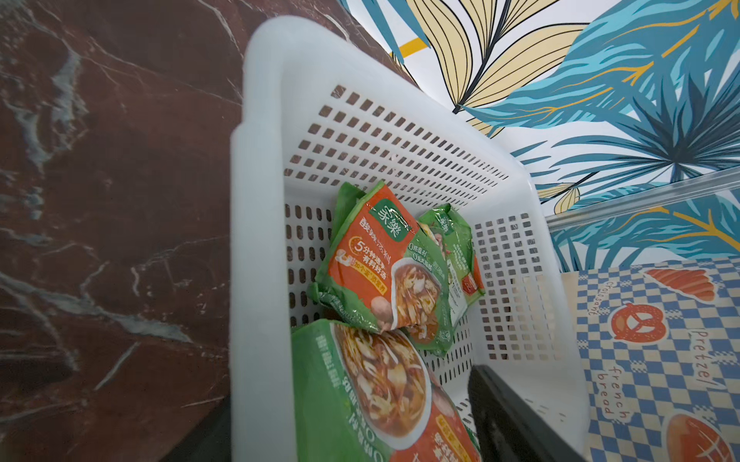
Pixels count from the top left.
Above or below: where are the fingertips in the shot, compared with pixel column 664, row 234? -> The fingertips appear below pixel column 664, row 234 in the shot.
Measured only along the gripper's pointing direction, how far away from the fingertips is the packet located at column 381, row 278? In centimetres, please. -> The along-axis distance from the fingertips to the packet located at column 381, row 278 works out to 10.0 centimetres.
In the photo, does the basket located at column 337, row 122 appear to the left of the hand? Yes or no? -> yes
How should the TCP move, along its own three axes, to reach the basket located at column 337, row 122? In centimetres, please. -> The TCP reaches the basket located at column 337, row 122 after a tool-frame translation of 1.9 centimetres to the left, 7.1 centimetres up and 10.6 centimetres forward.
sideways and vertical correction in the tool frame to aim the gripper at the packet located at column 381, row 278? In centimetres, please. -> In the gripper's frame, pointing the fingers straight at the packet located at column 381, row 278 calls for a shift of 0.9 centimetres to the right and 3.3 centimetres down.
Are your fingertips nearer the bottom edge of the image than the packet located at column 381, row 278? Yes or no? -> Yes.
